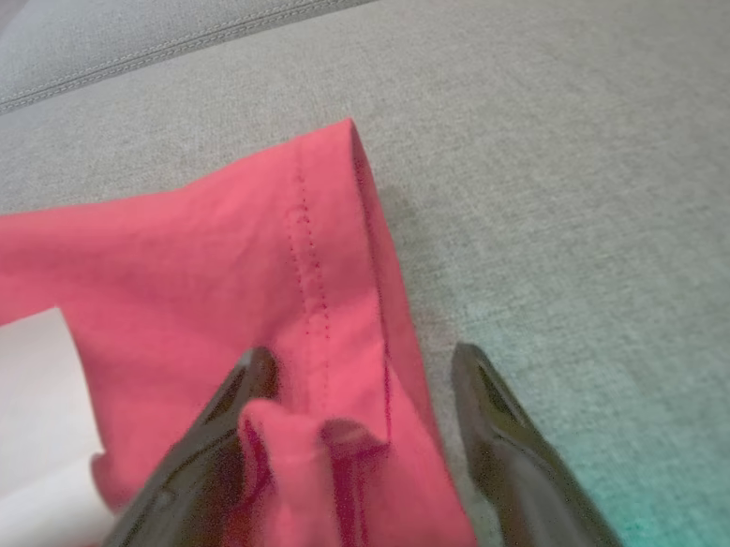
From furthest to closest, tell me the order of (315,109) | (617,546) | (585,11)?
1. (585,11)
2. (315,109)
3. (617,546)

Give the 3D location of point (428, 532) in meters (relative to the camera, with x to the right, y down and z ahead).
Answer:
(0.010, 0.042, 0.071)

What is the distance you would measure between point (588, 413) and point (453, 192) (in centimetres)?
6.8

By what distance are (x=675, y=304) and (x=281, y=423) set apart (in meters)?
0.083

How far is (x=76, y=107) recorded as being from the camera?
8.88 inches

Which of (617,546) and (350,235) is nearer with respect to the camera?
(617,546)

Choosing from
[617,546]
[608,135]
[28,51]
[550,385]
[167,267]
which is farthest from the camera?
[28,51]

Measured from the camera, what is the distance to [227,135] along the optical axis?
0.561 feet

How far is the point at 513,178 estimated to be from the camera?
0.426 ft

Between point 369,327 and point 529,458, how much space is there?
0.132 ft

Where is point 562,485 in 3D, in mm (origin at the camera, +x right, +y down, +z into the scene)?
(30, 32, 66)

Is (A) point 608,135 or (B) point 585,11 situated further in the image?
(B) point 585,11

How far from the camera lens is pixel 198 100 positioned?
0.649 ft

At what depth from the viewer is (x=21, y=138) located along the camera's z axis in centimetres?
21.0

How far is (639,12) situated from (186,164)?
185 millimetres

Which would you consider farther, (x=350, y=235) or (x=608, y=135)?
(x=608, y=135)

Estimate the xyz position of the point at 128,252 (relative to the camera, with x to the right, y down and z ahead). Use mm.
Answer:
(-58, -5, 113)

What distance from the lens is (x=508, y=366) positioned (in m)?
0.092

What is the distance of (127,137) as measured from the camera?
184 mm

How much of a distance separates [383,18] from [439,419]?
8.43 inches

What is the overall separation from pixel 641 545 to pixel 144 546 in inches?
2.96

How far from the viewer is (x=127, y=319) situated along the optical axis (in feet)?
0.358

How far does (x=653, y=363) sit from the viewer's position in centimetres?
8.8
